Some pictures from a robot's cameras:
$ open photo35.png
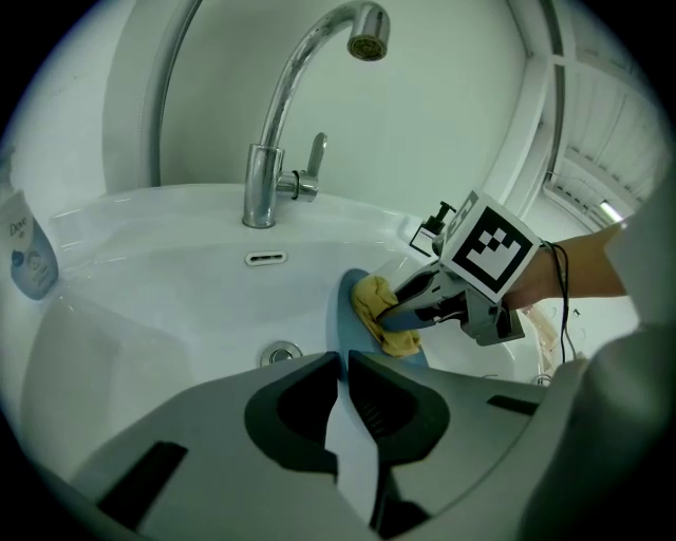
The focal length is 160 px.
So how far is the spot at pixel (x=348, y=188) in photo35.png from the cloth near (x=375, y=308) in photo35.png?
395 mm
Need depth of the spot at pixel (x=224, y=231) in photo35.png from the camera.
174 mm
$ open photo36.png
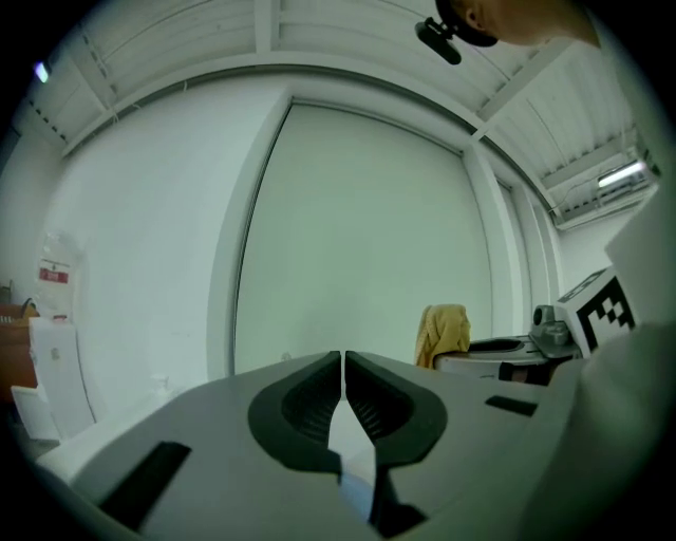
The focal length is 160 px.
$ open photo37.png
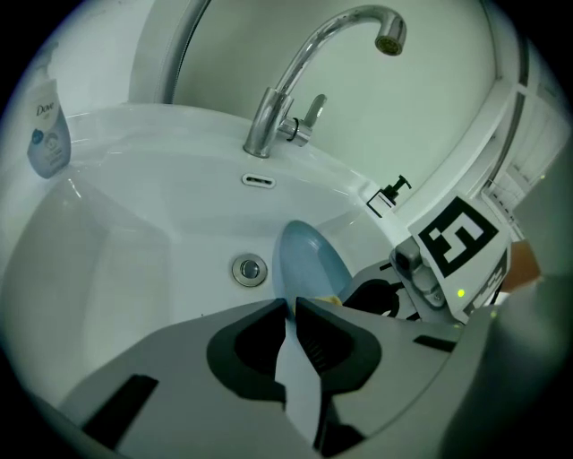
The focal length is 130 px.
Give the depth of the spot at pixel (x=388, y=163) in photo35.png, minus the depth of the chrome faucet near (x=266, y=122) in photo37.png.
288 mm
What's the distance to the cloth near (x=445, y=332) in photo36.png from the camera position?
136 mm
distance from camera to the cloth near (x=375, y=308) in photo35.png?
198 mm
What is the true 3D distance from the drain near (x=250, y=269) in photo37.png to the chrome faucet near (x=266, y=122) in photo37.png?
241 mm
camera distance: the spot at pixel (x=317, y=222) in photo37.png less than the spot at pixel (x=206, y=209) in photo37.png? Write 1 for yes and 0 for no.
0
